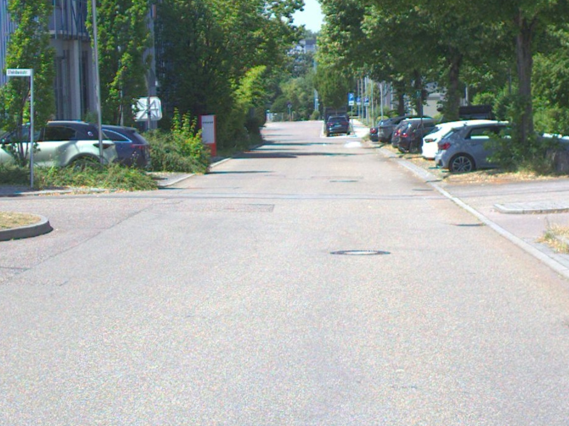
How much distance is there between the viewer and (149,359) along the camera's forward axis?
1489 centimetres

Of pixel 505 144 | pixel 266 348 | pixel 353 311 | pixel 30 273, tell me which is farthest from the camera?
pixel 505 144

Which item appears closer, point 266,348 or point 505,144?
point 266,348

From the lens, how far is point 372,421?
1171cm

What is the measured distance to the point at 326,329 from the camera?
681 inches

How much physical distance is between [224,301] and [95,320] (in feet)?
6.93

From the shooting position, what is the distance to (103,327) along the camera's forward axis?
17.4 metres

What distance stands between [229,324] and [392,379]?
403 centimetres

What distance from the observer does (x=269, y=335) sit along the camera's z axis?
16.8 metres

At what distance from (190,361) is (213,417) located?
2857 millimetres

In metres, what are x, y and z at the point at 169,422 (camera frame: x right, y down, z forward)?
(-0.64, 1.16, 11.73)

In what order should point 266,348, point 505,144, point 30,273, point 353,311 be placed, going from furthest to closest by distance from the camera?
point 505,144 → point 30,273 → point 353,311 → point 266,348

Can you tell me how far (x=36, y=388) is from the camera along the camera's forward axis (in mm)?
13197

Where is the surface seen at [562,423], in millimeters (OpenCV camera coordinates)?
(1545, 1168, 11770)

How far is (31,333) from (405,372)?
3960mm

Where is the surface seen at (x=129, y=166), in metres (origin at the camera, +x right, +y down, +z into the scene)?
(-3.67, -1.09, 49.90)

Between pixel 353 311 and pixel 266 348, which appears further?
pixel 353 311

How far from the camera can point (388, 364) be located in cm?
1468

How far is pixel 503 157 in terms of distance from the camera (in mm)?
56833

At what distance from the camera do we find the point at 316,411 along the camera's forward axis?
40.3ft

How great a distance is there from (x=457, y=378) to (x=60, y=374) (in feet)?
8.62

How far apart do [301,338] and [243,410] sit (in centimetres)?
424
